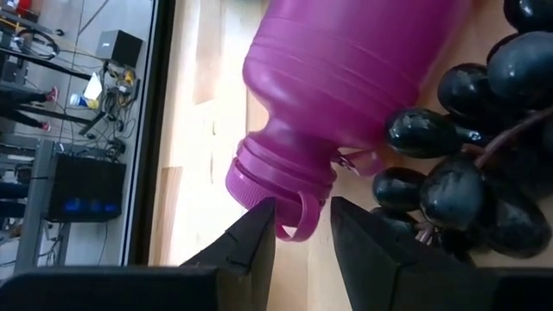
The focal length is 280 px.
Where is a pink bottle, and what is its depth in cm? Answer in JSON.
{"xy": [344, 53], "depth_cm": 9.0}
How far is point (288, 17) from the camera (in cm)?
9.6
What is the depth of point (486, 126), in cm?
8.8
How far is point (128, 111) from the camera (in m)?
2.649
